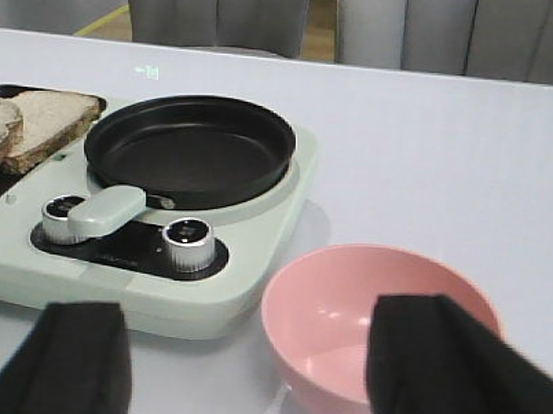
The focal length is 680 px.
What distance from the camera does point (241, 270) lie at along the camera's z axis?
419mm

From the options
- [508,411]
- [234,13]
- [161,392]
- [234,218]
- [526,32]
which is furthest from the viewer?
[234,13]

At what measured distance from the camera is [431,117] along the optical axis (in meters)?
0.76

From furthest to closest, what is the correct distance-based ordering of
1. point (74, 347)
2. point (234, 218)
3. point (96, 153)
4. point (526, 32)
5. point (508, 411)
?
point (526, 32)
point (96, 153)
point (234, 218)
point (74, 347)
point (508, 411)

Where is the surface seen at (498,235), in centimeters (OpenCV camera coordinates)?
(18.0, 2.3, 57.1)

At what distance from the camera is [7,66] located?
85.3cm

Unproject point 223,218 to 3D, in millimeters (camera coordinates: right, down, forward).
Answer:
(-36, 8, 465)

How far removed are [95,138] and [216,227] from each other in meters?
0.14

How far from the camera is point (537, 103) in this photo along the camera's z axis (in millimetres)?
803

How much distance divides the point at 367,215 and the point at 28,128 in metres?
0.29

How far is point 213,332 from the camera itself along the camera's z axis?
0.41 m

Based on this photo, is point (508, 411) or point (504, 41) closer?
point (508, 411)

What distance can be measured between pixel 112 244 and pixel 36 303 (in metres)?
0.06

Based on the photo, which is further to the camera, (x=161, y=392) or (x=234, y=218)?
(x=234, y=218)

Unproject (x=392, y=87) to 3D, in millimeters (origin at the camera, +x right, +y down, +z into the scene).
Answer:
(142, -147, 833)

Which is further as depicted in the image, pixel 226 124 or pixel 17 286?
pixel 226 124

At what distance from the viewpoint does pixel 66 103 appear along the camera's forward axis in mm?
592

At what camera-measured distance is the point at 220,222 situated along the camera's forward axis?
1.518ft

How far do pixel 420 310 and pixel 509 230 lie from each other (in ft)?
1.64

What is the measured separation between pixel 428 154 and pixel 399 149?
2.8 cm

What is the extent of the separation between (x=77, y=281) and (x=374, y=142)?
1.275 ft

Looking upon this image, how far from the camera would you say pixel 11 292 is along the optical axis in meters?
0.43

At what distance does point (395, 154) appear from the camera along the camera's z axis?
2.243 ft
